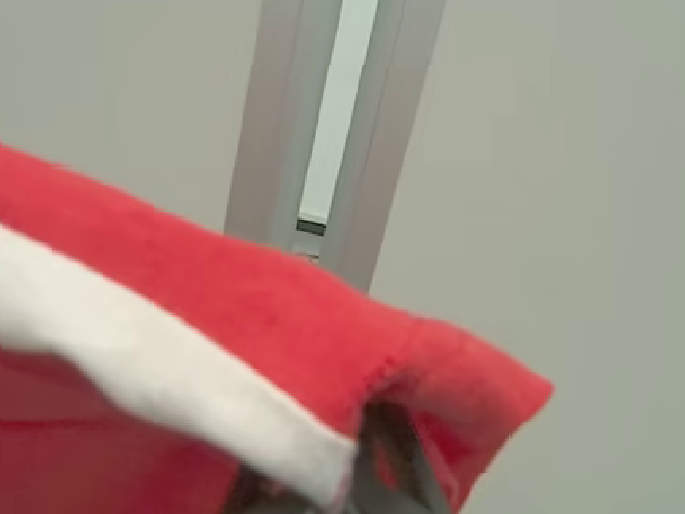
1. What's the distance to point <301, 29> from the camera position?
The depth of point <301, 29> is 40.9 cm.
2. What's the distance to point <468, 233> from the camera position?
The depth of point <468, 233> is 42.3 cm.
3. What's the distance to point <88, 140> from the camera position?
The depth of point <88, 140> is 43.1 cm.
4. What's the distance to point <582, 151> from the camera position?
The depth of point <582, 151> is 40.6 cm.
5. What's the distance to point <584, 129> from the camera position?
The depth of point <584, 129> is 40.3 cm.
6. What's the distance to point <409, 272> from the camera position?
The depth of point <409, 272> is 43.3 cm.
